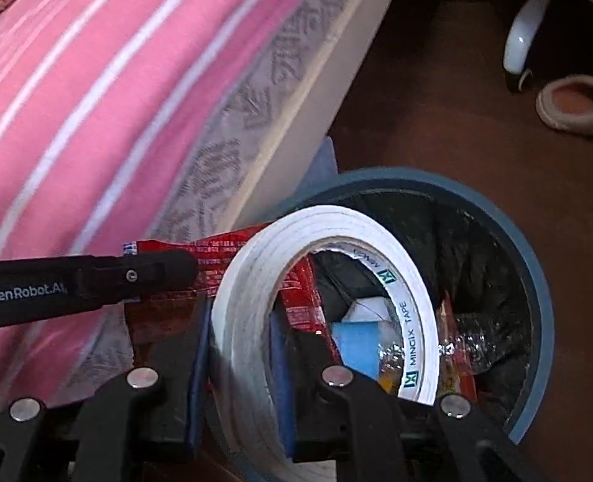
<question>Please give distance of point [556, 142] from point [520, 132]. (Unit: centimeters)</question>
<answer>About 7.1 centimeters</answer>
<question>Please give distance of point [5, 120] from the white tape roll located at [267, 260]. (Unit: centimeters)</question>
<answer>About 30.0 centimeters</answer>
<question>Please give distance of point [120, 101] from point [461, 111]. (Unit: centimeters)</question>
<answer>About 59.5 centimeters</answer>
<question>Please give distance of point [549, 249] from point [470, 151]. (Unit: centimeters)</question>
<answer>About 21.9 centimeters</answer>
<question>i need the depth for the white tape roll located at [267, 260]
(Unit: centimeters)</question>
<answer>About 11.7 centimeters</answer>
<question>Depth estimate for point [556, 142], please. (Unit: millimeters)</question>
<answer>About 546 millimeters</answer>
